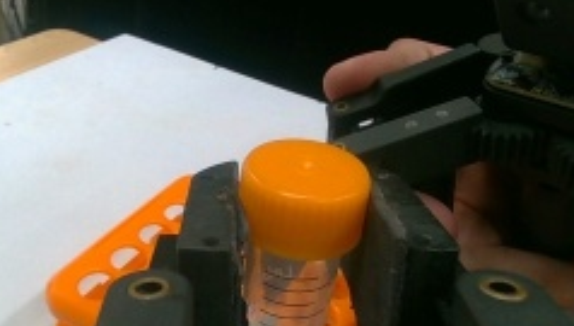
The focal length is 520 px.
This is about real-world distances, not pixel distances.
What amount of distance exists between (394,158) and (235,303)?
96 millimetres

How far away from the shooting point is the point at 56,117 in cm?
42.6

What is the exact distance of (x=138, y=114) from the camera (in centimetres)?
45.5

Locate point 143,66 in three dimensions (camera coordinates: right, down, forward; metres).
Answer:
(-0.150, -0.100, 0.539)

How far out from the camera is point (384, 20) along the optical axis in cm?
109.9

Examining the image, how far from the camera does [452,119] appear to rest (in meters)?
0.16

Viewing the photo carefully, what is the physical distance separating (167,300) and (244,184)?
3.4cm

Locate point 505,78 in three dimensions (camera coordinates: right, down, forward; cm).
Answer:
(6.3, -2.4, 16.0)

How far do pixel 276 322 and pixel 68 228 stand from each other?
0.835 feet

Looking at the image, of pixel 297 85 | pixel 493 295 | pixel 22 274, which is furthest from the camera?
pixel 297 85

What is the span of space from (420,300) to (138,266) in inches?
7.44

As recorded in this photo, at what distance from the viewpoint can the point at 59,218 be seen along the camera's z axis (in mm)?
323

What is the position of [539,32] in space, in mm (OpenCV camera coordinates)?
(66, -34, 147)

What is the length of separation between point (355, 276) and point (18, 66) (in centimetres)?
53.6

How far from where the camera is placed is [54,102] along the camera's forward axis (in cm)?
44.5

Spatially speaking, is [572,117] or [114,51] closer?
[572,117]

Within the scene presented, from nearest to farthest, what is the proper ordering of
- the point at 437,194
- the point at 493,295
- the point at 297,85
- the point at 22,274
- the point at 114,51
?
the point at 493,295 → the point at 437,194 → the point at 22,274 → the point at 114,51 → the point at 297,85

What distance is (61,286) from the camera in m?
0.22

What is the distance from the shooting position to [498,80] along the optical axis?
0.527 feet

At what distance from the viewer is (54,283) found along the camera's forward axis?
0.715ft

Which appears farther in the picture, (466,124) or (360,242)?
(466,124)

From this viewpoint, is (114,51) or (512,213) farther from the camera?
(114,51)

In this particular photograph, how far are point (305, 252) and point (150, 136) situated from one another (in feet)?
1.17
